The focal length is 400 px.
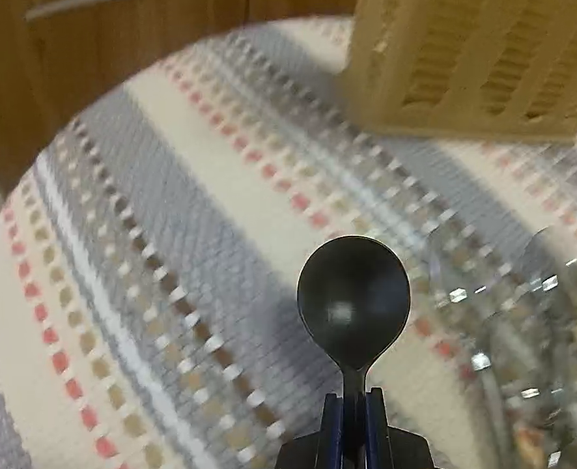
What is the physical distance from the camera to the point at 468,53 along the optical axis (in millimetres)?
175

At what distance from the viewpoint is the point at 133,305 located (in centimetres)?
14.9

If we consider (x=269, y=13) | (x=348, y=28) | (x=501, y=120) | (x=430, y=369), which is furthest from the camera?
(x=269, y=13)

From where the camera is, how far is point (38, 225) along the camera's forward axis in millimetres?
171

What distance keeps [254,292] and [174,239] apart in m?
0.044

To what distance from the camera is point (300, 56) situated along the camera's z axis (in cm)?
26.5

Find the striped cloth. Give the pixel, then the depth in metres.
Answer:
(148, 240), 0.168 metres

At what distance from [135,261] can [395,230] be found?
115 mm

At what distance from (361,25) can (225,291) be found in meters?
0.159

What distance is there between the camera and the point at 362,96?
21.5 cm

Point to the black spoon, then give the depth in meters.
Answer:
(354, 296), 0.120 meters

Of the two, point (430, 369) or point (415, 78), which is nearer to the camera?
point (430, 369)

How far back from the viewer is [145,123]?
21.4cm

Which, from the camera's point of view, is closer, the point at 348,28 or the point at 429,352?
the point at 429,352

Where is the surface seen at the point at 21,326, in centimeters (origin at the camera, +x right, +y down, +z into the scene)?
(-11.6, 3.2, 14.1)

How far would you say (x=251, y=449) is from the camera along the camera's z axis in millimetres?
119

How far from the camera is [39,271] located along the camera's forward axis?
0.512ft

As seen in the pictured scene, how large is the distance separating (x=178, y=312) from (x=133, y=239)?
4.3 centimetres

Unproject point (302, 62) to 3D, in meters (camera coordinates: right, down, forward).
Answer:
(0.006, -0.119, 0.260)
